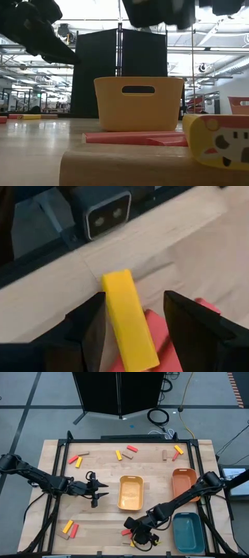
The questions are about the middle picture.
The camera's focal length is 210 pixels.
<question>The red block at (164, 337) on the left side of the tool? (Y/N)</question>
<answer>N.</answer>
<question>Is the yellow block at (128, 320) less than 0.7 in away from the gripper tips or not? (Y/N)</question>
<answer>N.</answer>
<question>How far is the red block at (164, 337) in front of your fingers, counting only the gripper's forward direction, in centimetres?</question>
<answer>3.2 cm more.</answer>
